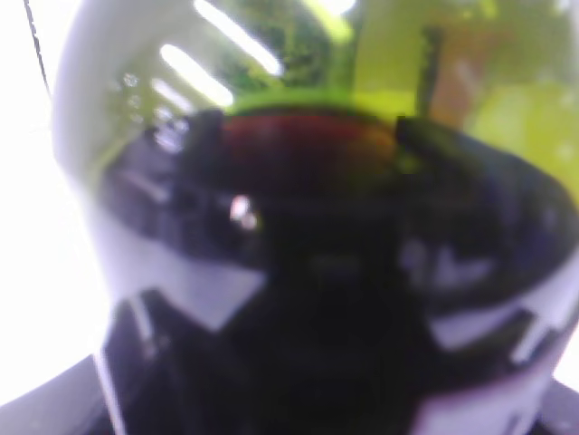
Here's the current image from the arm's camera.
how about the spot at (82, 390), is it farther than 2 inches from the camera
yes
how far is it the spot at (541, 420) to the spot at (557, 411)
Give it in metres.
0.004 metres
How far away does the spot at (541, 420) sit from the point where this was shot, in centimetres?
6.5 centimetres
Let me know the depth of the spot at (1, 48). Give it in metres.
0.336 metres
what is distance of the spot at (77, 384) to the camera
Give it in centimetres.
7.5 centimetres
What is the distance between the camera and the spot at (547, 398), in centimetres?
7.4 centimetres
